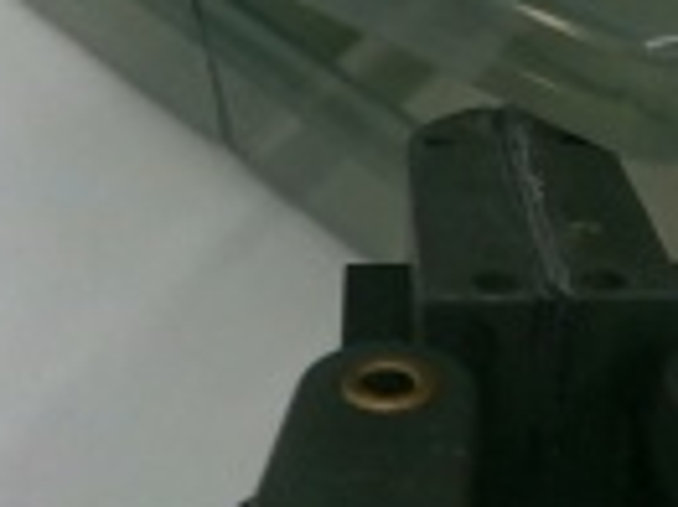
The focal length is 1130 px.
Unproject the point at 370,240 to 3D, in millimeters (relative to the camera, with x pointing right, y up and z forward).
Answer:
(4, 2, 152)

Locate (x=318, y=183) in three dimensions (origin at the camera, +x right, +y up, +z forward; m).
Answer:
(-0.003, 0.010, 0.151)

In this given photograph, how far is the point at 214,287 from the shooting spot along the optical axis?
0.15m

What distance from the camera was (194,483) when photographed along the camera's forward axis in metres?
0.14

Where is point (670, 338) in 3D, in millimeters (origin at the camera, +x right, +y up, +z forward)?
(23, -6, 76)

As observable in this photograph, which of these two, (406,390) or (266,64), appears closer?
(406,390)

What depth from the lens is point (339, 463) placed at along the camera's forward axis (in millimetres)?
66

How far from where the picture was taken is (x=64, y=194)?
0.16 meters

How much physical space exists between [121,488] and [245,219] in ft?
0.13

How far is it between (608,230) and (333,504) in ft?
0.11

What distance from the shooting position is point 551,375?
7.7 cm

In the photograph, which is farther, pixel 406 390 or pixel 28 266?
pixel 28 266

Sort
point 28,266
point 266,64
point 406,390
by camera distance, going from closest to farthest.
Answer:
point 406,390 → point 266,64 → point 28,266

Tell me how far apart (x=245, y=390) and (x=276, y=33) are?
0.05 meters

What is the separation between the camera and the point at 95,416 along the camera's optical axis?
0.15 m

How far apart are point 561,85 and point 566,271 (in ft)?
0.06

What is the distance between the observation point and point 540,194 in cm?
8.8

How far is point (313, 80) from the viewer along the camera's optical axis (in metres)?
0.12

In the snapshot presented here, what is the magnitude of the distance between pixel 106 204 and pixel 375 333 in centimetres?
8.6

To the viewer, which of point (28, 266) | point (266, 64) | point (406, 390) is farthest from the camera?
point (28, 266)

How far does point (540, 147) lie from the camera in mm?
95
